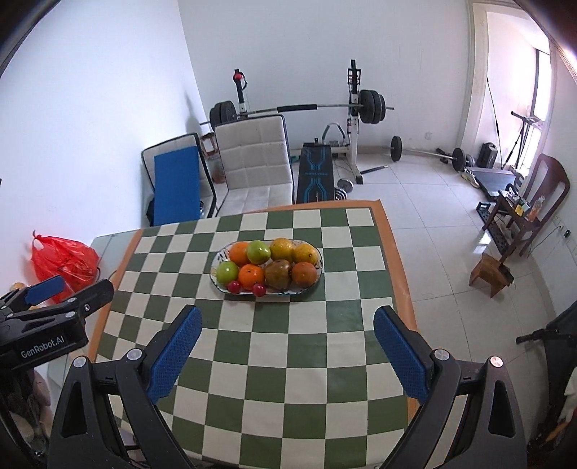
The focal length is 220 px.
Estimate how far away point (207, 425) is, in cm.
31.9
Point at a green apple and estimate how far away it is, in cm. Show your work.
Position in the image: (257, 251)
Edge pixels: (250, 242), (265, 261)
Span in the image = √((265 − 250)² + (261 − 242)²) = 24 px
Physical span ≈ 5.5 cm
Distance = focal length × physical span / span in the image = 220 × 5.5 / 24 = 50.4 cm
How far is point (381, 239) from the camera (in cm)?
57.0
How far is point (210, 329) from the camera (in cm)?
46.4
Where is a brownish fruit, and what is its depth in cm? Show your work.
Position in the image: (277, 272)
Edge pixels: (277, 260), (277, 289)
Span in the image = 289 − 260 = 29 px
Physical span ≈ 6.3 cm
Distance = focal length × physical span / span in the image = 220 × 6.3 / 29 = 47.8 cm
